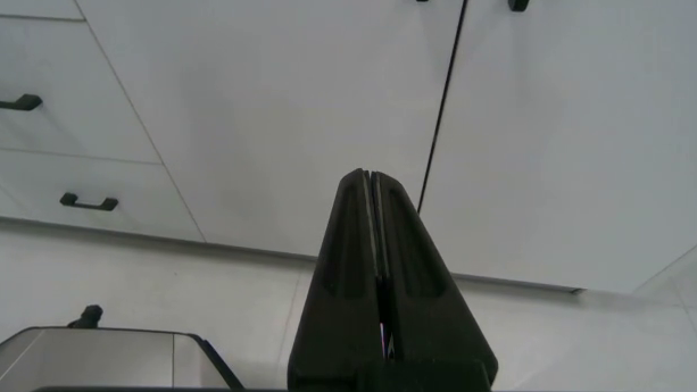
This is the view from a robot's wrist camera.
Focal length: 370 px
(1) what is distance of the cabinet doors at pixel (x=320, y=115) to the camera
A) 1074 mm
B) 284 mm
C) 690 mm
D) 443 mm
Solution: D)
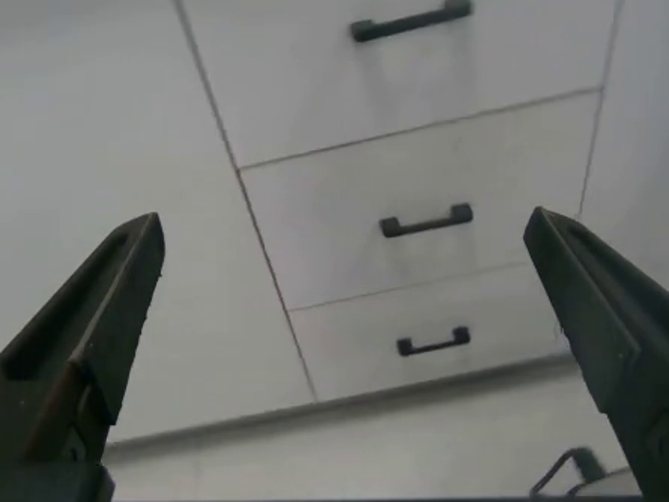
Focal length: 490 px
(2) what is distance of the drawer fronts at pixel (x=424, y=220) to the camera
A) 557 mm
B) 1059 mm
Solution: A)
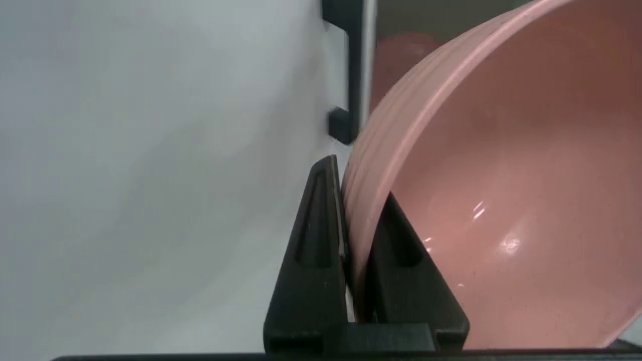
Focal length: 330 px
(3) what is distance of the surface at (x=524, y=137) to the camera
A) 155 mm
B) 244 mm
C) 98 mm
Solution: A)
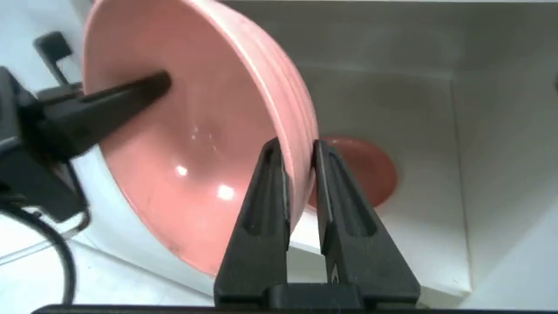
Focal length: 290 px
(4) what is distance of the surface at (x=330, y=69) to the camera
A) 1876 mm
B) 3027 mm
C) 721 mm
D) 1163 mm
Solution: C)
